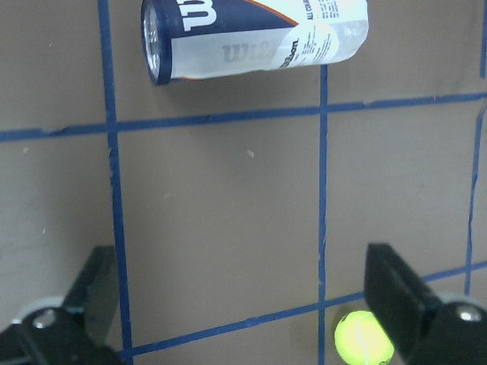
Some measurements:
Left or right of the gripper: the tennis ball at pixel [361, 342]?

That's right.

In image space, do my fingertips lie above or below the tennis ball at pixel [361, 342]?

The fingertips appear above the tennis ball at pixel [361, 342] in the photo.

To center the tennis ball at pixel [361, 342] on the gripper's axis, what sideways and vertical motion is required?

You'd move 156 mm to the right and 243 mm down.

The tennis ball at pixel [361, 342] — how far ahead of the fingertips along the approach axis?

About 276 mm along the axis.

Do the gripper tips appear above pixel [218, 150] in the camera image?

No.

